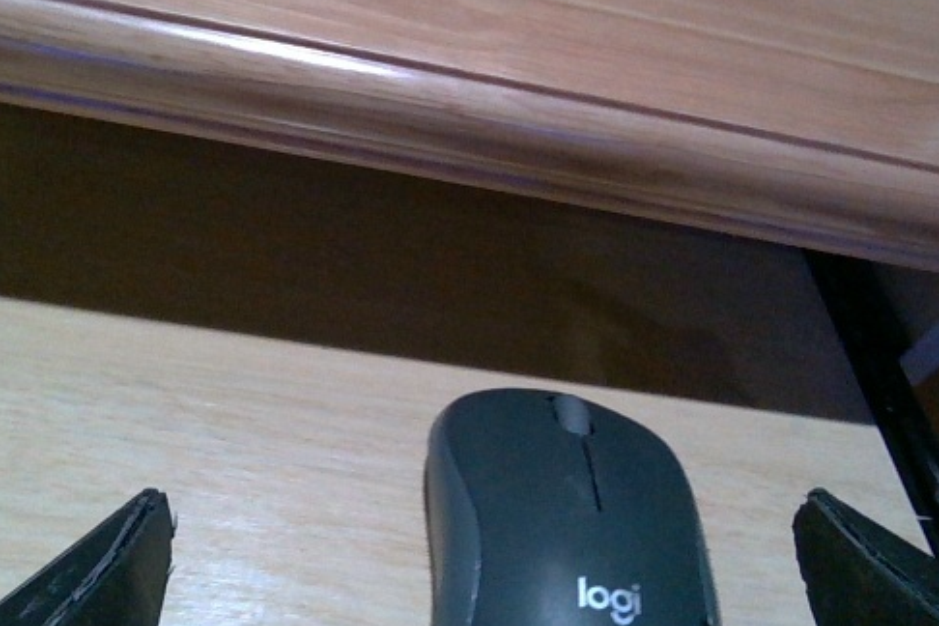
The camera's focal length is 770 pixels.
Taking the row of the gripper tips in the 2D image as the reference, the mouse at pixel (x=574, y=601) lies below it.
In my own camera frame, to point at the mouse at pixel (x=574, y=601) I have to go down.
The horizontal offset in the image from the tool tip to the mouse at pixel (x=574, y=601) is 19 mm to the right.
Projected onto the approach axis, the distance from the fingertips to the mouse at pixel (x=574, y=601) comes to 15 mm.
